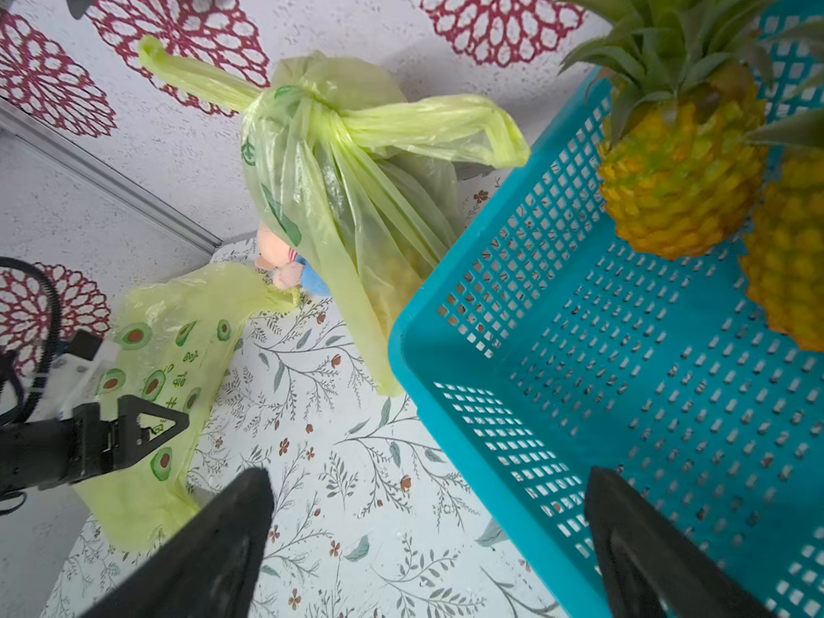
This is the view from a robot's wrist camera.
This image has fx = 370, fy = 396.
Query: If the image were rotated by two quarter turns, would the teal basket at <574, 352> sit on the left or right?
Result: left
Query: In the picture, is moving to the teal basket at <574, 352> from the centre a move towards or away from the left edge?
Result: away from
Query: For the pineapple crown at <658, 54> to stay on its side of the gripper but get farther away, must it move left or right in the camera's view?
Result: right
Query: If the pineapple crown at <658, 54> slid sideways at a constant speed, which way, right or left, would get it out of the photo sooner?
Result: right
